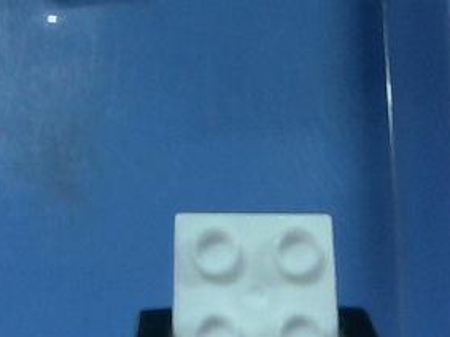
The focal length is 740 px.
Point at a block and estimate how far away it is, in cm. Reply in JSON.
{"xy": [255, 312], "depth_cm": 14.1}
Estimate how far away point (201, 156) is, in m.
0.24
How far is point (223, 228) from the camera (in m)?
0.15
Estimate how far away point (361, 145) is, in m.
0.25
